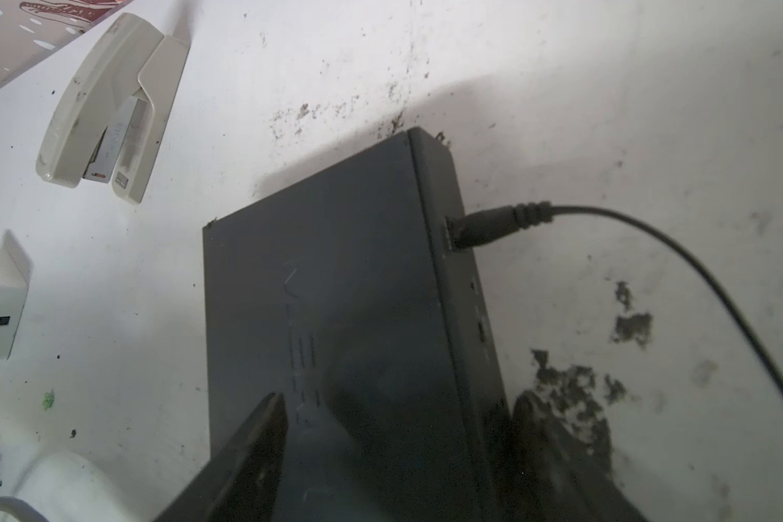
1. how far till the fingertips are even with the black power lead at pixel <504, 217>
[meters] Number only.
0.029
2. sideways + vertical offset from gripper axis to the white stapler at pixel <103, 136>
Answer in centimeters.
17.3 left and 3.1 up
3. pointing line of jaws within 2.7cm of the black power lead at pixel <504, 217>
no
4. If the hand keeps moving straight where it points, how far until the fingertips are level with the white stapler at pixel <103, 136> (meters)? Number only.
0.142
